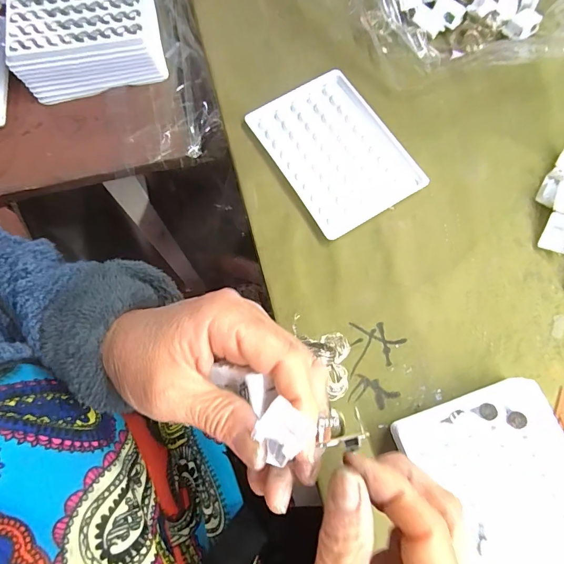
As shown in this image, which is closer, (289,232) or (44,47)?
(289,232)

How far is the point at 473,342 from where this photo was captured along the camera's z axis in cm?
28.3

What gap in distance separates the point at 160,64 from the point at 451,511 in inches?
16.44

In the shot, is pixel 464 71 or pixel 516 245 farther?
pixel 464 71

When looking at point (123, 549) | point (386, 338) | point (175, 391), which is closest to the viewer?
point (175, 391)

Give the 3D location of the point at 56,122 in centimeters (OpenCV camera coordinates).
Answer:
(-22.0, -15.5, 38.5)

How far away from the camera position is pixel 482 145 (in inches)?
12.98

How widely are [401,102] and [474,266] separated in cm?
15.5

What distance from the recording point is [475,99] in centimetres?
33.8

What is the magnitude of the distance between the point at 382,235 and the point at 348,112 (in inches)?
4.55

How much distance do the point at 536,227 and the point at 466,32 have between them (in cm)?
17.8

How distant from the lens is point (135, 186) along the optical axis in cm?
51.0

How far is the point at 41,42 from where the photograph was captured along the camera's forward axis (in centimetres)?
34.8

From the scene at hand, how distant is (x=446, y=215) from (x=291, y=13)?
242 millimetres

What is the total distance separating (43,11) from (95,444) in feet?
1.226

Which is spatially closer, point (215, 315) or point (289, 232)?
point (215, 315)

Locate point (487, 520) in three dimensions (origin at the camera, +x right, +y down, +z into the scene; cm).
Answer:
(12.1, 14.0, 23.3)

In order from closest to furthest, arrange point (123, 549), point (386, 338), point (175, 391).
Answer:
point (175, 391)
point (123, 549)
point (386, 338)

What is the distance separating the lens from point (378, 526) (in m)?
0.216

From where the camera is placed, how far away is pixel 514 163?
32.5 cm

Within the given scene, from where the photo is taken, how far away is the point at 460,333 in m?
0.284

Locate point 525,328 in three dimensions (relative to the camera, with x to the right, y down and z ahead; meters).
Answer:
(0.176, 0.033, 0.286)

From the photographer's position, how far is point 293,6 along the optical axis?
0.372m
